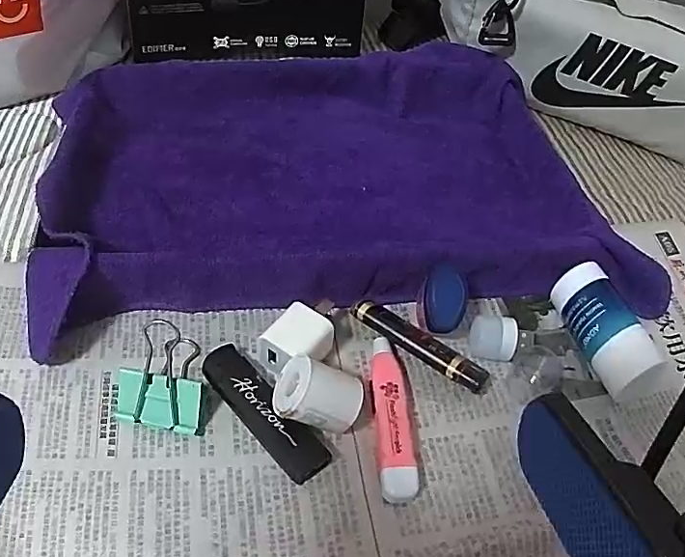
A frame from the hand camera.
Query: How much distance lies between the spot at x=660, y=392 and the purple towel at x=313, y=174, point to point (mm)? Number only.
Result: 265
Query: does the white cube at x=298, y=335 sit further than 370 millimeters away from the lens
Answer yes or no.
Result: no
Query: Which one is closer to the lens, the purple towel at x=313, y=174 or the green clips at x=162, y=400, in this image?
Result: green clips
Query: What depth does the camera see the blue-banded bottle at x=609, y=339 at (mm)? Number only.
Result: 294
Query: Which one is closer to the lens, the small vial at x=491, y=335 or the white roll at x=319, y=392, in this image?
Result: white roll
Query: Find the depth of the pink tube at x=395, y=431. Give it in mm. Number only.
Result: 269
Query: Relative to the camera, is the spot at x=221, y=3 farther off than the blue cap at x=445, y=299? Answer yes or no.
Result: yes
